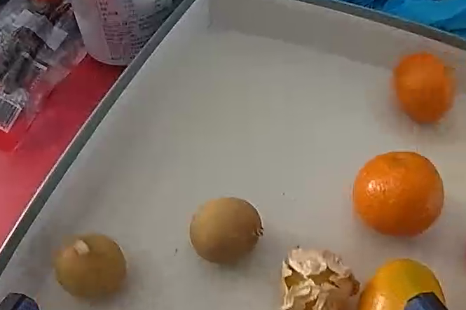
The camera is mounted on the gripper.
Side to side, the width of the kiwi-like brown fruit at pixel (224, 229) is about 2.7 cm.
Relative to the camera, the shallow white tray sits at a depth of 22.2 cm.
